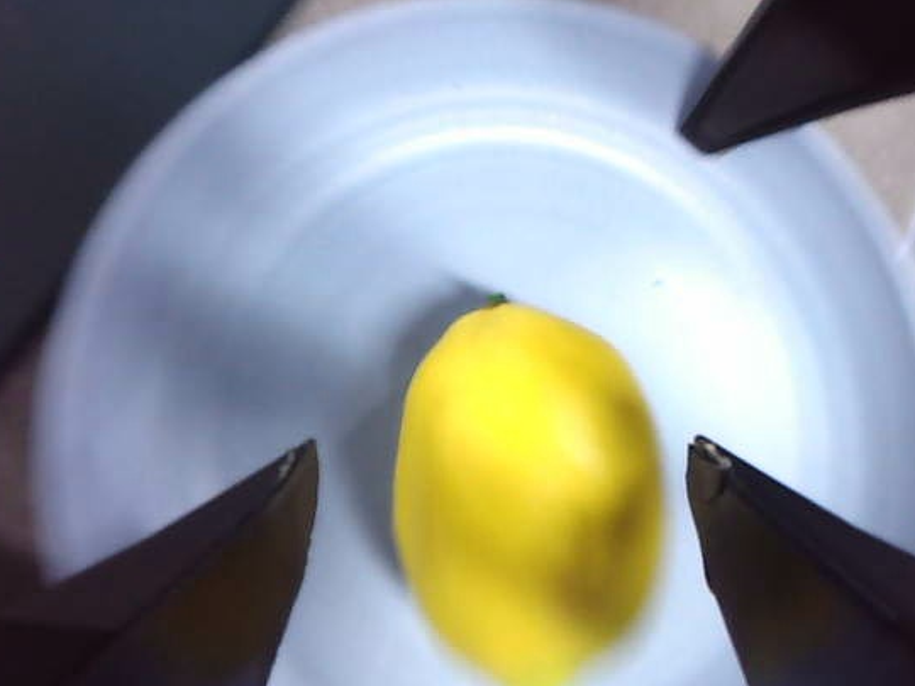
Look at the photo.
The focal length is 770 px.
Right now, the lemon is 0.8 inches from the gripper tips.
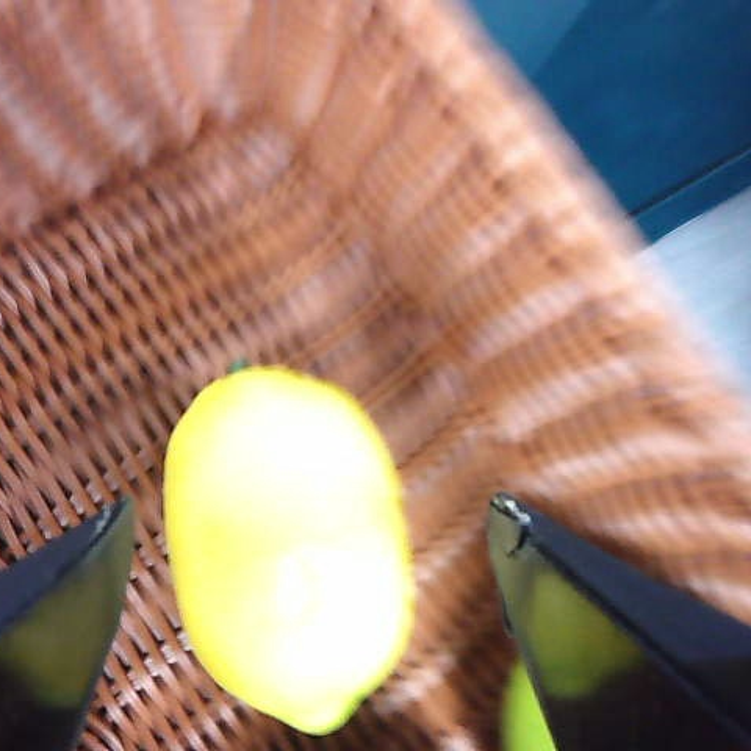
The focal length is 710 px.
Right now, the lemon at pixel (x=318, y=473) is 0.7 inches from the gripper tips.
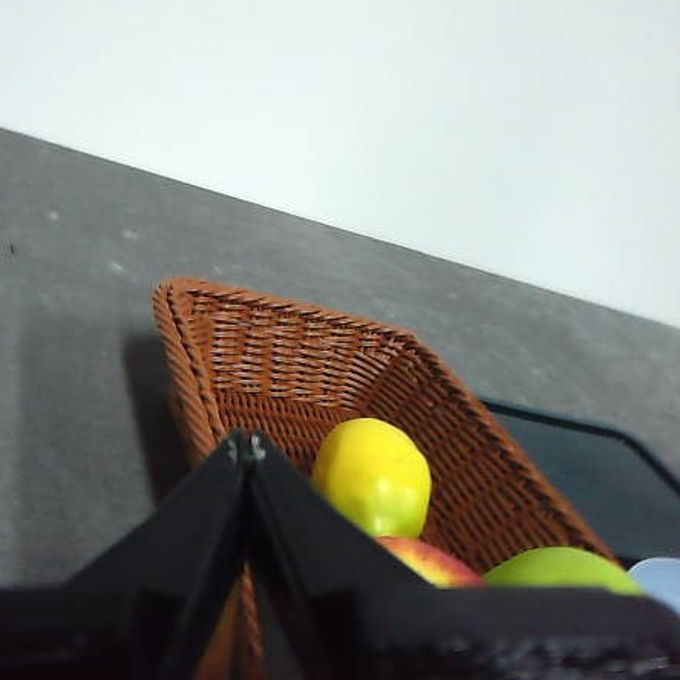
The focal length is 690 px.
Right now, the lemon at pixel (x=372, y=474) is 7.5 inches from the gripper tips.
